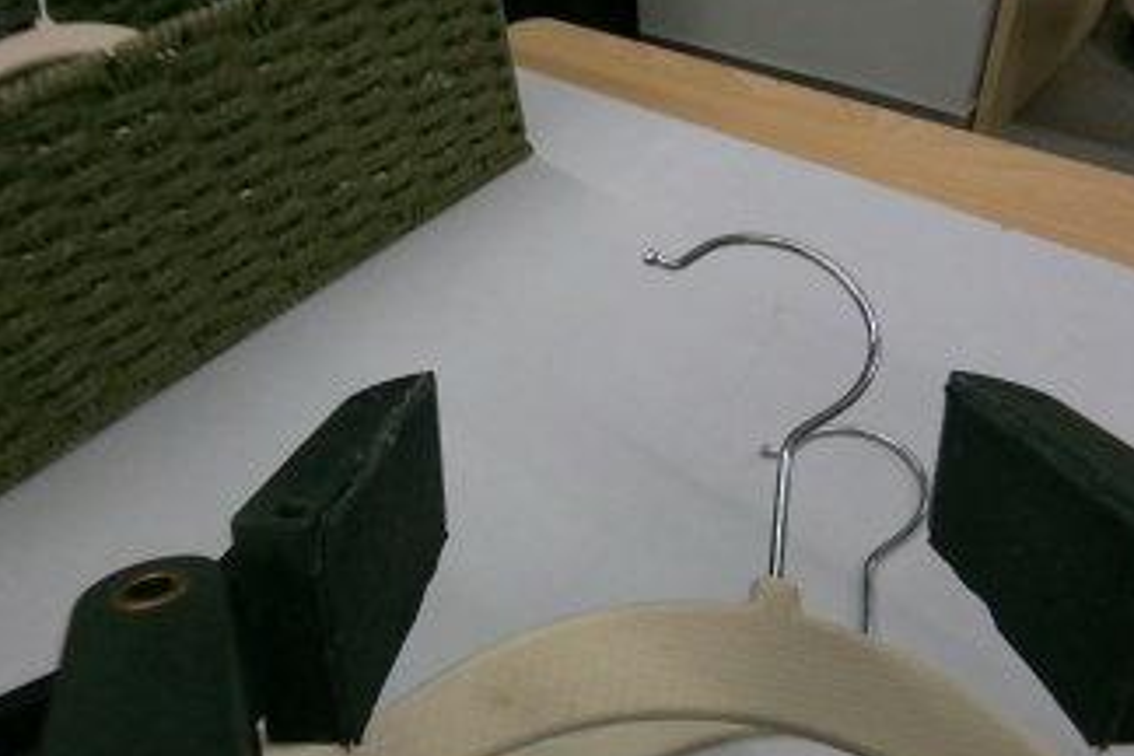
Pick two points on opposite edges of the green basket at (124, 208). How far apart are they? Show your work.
Physical size ~ 11.5 cm
Opposite edges: (62, 67), (237, 341)
Apparent size = sqrt((237 - 62)**2 + (341 - 67)**2) = 325 px
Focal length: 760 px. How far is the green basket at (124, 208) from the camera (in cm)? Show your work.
Distance = focal length * physical size / apparent size = 760 * 11.5 / 325 = 26.9 cm
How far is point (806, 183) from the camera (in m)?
0.353
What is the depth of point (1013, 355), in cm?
26.7
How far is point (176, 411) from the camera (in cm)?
29.7
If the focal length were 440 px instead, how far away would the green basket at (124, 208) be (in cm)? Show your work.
Distance = focal length * physical size / apparent size = 440 * 11.5 / 325 = 15.6 cm
